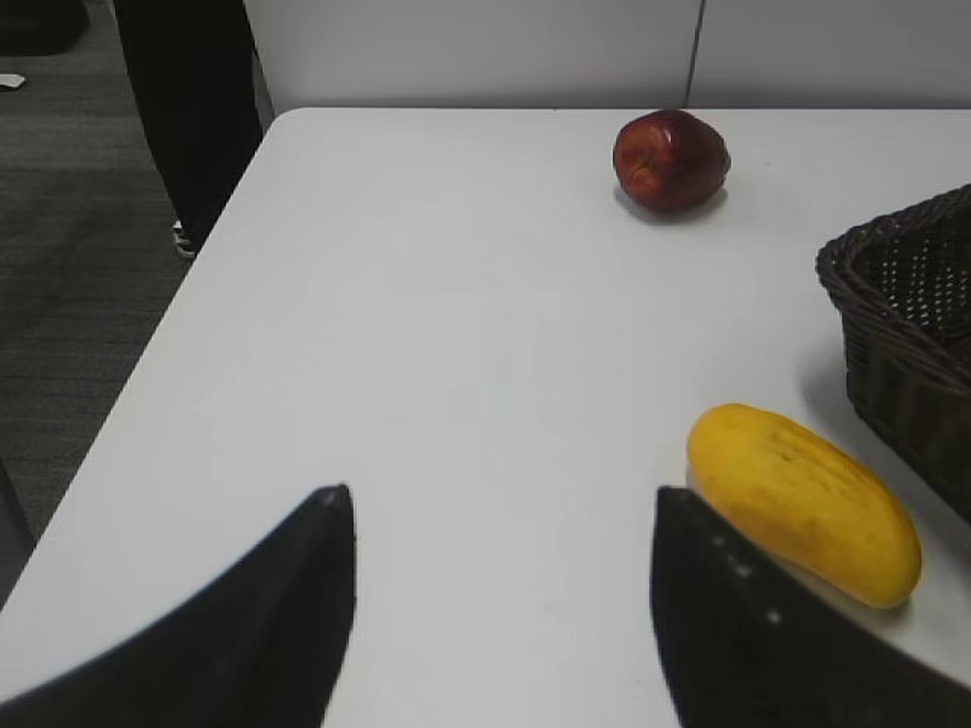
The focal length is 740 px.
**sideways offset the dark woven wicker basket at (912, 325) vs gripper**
Right 19.5 centimeters

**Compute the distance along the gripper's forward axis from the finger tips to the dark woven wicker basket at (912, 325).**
23.4 centimeters

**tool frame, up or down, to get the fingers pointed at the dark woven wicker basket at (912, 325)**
Down

